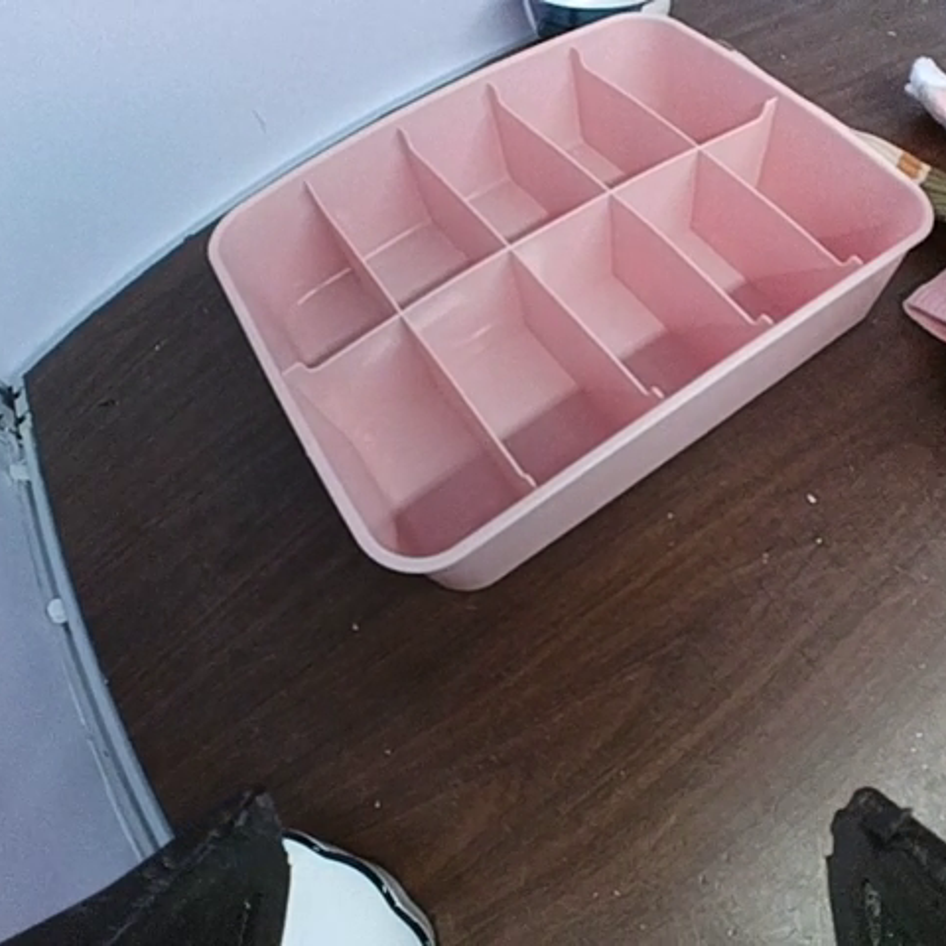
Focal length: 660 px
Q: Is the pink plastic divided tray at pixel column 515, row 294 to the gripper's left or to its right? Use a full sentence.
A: Measured against the claw, the pink plastic divided tray at pixel column 515, row 294 lies left.
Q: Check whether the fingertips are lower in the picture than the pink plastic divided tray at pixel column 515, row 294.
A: Yes.
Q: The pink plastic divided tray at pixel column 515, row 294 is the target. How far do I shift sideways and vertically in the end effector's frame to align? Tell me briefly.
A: It's 2.2 centimetres to the left and 4.3 centimetres up.
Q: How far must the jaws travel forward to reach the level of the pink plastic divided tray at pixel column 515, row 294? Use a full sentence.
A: The gripper's remaining advance to be level with the pink plastic divided tray at pixel column 515, row 294 is 27.6 centimetres.
